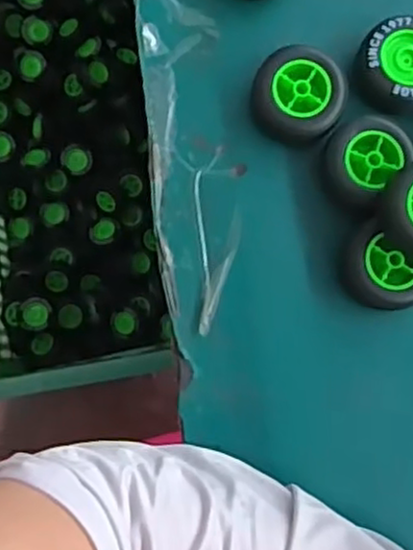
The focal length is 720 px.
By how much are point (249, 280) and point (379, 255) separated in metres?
0.069

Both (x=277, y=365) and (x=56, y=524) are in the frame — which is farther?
(x=277, y=365)

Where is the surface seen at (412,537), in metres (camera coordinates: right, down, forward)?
(0.107, 0.135, 0.369)

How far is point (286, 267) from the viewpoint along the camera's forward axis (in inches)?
15.14

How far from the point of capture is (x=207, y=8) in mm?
397

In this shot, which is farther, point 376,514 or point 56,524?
point 376,514

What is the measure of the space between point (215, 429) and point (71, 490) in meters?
0.101

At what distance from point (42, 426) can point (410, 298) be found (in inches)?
30.91

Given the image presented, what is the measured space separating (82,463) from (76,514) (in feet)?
0.092

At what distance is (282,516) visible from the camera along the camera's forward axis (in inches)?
12.85

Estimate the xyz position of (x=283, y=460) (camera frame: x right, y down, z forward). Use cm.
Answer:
(4.1, 9.7, 37.7)

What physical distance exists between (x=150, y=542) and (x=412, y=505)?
15.0 cm

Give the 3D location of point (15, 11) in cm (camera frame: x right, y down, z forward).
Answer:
(-26.8, -37.0, 101.3)

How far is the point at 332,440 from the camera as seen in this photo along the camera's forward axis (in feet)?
1.241

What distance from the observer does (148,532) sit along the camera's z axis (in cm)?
30.0

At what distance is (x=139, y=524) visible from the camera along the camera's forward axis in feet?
0.985

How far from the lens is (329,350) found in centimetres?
38.1

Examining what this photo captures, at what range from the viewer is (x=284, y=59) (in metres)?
0.371

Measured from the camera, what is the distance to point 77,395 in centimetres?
104.3

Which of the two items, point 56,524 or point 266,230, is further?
point 266,230

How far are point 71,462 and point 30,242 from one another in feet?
2.525
